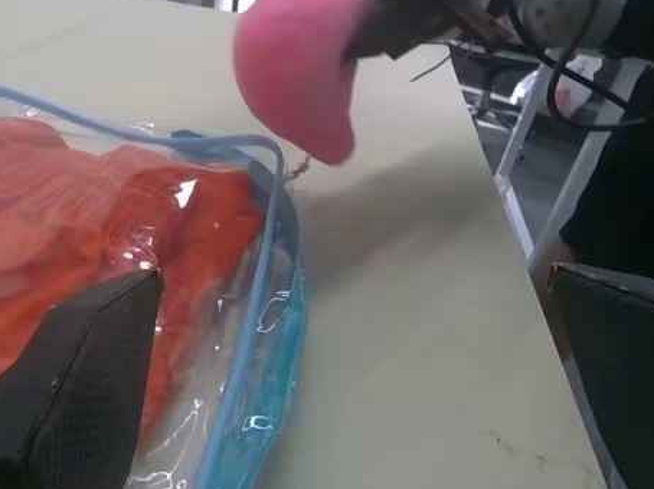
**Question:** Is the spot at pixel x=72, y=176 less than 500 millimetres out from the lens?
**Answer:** Yes

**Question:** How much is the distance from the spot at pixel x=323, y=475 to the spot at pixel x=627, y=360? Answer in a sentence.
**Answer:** The distance from the spot at pixel x=323, y=475 to the spot at pixel x=627, y=360 is 113 millimetres.

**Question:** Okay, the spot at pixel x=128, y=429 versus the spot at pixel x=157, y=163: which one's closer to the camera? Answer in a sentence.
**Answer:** Checking the spot at pixel x=128, y=429 against the spot at pixel x=157, y=163, the one with less depth is the spot at pixel x=128, y=429.

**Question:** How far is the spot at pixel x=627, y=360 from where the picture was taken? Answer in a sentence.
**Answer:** In this image, the depth of the spot at pixel x=627, y=360 is roughly 80 millimetres.

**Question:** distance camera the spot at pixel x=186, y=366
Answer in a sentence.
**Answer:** Measured from the camera, the spot at pixel x=186, y=366 is 183 millimetres away.

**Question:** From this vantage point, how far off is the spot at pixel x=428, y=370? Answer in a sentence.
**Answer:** Along the camera's viewing axis, the spot at pixel x=428, y=370 is 223 millimetres out.

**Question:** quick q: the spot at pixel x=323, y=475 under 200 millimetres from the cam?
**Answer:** Yes

